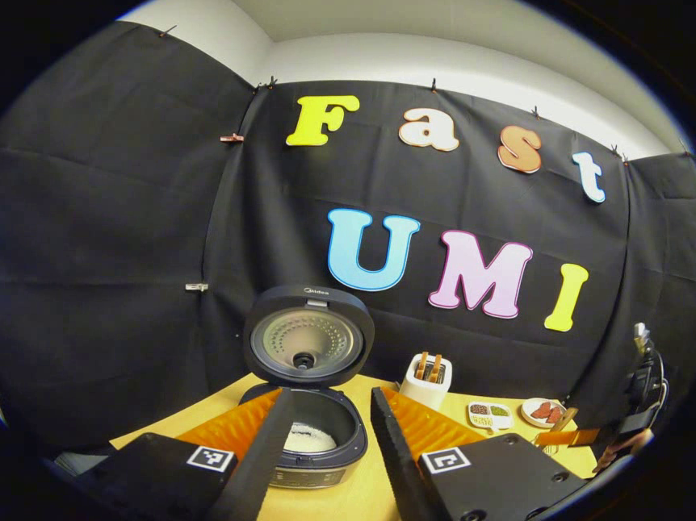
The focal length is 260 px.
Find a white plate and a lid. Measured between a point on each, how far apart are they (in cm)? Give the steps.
White plate: pixel (530, 407), depth ≈ 59.9 cm
Lid: pixel (307, 323), depth ≈ 43.1 cm
Offset across the image ≈ 85.2 cm
Depth offset = 59.9 - 43.1 = 16.8 cm
Total distance = √(offset across the image² + depth offset²) = √(85.2² + 16.8²) = 86.8 cm
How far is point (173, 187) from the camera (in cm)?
75.5
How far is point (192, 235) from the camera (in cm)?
89.6
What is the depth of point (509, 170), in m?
0.723
